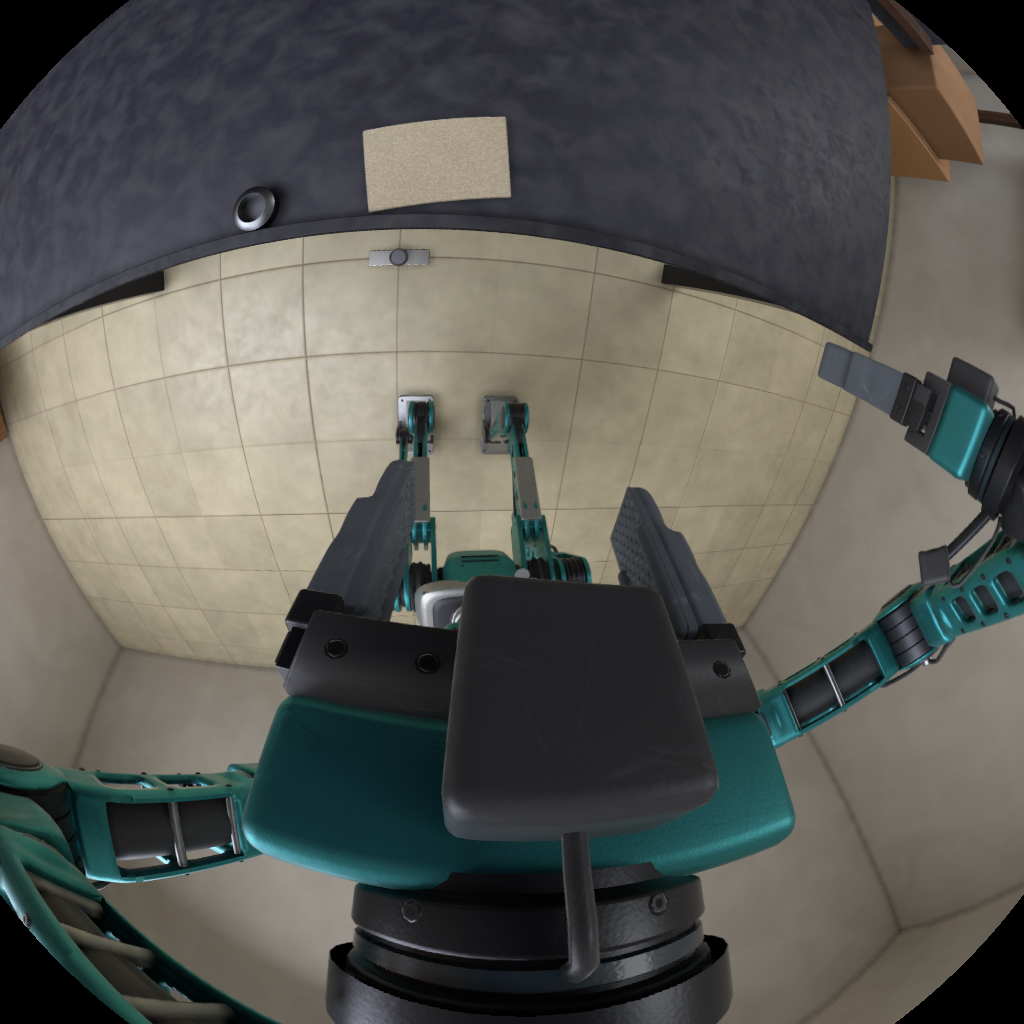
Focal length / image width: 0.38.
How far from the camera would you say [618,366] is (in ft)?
4.049

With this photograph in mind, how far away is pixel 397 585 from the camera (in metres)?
0.124

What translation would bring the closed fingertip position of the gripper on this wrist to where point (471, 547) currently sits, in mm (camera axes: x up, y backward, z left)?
(-150, -1417, 170)

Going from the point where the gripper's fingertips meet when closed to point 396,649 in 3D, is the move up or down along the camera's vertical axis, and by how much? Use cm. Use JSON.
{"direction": "down", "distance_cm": 3.0}

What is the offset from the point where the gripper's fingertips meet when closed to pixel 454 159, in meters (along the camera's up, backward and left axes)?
(0.382, -0.135, 0.066)

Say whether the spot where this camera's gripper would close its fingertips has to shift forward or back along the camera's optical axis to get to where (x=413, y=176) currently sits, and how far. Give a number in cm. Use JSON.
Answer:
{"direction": "forward", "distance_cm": 14.0}

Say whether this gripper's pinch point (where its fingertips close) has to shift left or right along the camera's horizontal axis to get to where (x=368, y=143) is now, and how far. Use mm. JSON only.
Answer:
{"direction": "left", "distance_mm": 160}

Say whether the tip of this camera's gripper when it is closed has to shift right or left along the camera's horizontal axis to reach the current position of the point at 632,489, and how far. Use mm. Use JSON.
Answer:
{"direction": "right", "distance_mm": 46}

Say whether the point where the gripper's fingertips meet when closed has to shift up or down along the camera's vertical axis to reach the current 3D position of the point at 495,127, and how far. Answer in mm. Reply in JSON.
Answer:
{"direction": "up", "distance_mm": 422}

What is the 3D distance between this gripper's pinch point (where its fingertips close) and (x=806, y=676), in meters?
0.429

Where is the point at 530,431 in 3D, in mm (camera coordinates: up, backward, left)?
(281, -1326, -65)

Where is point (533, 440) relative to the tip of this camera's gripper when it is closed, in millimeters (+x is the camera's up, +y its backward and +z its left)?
(249, -1189, -73)

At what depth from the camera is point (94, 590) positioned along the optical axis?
4.305ft

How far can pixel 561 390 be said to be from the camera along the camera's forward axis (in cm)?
125.6

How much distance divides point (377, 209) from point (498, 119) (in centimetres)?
17.4

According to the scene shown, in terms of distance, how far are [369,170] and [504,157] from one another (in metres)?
0.150

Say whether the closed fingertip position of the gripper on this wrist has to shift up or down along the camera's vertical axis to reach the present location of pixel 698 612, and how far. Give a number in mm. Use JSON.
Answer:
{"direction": "down", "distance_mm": 32}

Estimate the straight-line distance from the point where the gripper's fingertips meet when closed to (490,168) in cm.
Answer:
40.4

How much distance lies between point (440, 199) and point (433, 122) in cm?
10.3

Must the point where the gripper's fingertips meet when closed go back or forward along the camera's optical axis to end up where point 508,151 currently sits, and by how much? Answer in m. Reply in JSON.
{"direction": "forward", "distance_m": 0.140}
